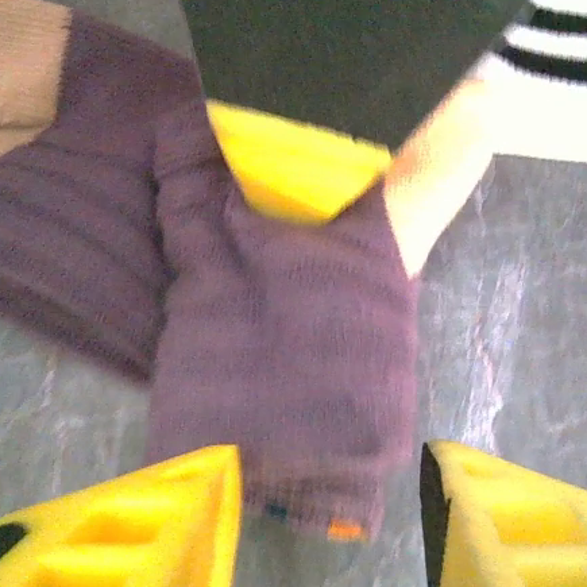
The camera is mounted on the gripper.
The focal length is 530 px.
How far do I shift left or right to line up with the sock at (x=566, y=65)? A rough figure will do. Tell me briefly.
8 centimetres right, roughly.

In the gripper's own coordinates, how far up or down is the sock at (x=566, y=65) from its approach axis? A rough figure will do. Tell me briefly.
6 centimetres up in the wrist view.

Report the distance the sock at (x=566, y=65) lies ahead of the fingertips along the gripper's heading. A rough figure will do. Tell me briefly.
12 centimetres forward.

